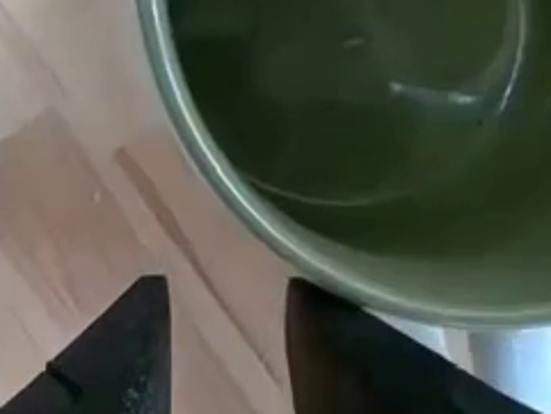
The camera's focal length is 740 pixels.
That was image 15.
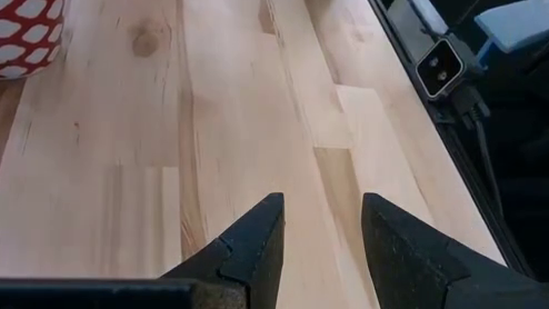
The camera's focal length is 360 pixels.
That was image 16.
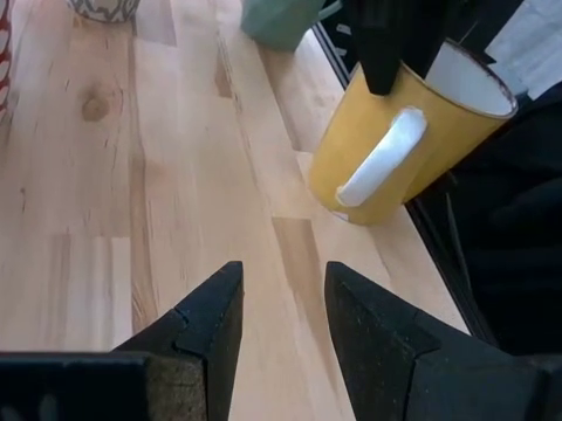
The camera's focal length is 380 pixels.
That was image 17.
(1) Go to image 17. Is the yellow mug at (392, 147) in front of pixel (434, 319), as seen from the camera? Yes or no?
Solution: No
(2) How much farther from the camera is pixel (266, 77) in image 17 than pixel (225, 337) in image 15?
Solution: 14.1 cm
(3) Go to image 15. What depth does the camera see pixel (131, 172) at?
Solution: 21.9 cm
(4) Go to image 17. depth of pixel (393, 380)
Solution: 6.8 cm
